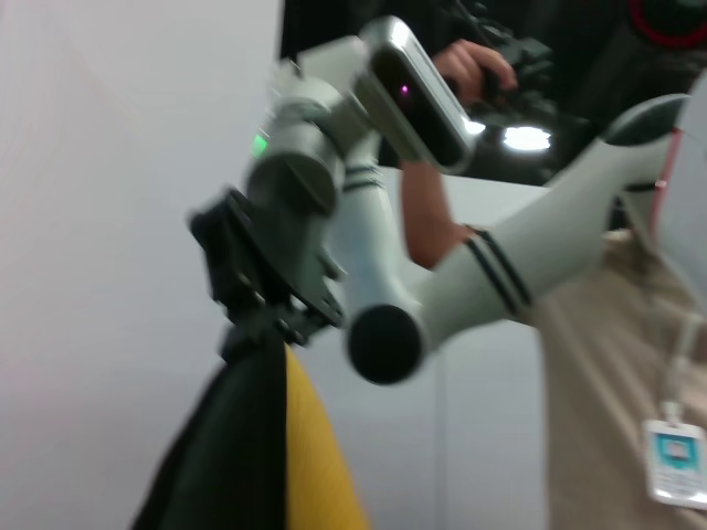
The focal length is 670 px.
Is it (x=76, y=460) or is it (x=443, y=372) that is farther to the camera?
(x=443, y=372)

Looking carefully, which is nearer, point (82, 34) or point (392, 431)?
point (82, 34)

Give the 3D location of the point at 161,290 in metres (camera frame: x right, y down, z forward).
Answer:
(-0.243, 0.029, 0.890)

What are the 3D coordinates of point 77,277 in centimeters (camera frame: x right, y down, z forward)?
(-34.5, 1.1, 87.2)

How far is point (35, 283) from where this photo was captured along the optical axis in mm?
860

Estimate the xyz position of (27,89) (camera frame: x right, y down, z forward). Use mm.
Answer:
(-426, -239, 907)

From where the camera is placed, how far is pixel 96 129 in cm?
91.8

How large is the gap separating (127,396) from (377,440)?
668 mm

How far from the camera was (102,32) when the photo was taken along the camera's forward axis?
949 mm

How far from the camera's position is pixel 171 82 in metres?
0.953

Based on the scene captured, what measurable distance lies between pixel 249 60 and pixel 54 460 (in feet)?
1.966

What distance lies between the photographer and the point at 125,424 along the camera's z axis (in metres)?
0.846

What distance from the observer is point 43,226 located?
2.874 ft

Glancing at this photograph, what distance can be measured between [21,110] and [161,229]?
240 mm

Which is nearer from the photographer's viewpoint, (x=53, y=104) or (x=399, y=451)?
(x=53, y=104)

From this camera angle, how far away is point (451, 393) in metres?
1.446

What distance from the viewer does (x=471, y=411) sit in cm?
144.1

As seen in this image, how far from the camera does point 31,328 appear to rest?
0.848 metres

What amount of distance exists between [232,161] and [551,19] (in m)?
2.463

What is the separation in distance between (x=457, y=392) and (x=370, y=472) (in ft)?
0.825

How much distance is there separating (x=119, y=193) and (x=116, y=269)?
105 mm
